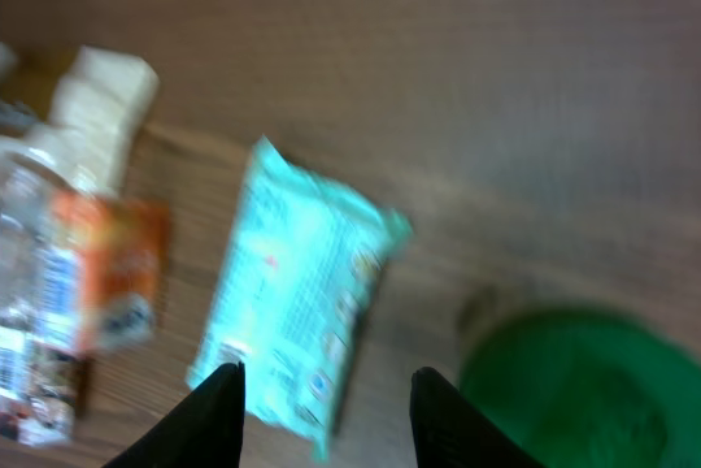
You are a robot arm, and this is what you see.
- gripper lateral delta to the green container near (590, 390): 10.7 cm right
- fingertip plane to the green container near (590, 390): 5.9 cm
